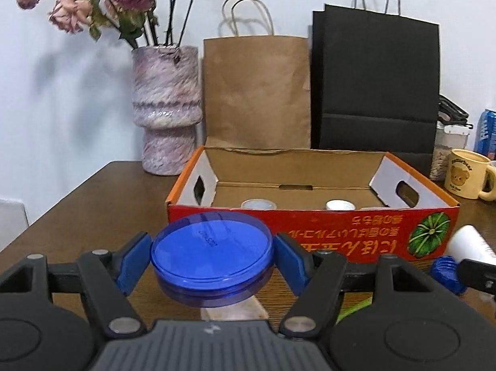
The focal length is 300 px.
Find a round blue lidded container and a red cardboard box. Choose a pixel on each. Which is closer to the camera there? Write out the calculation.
Round blue lidded container: pixel (211, 255), depth ≈ 13.5 cm
Red cardboard box: pixel (311, 229), depth ≈ 27.2 cm
Compare the depths: 13.5 < 27.2
Answer: round blue lidded container
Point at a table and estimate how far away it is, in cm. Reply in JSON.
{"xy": [103, 201], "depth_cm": 45.1}
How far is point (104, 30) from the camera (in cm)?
60.0
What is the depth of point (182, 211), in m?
0.28
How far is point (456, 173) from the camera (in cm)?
43.6
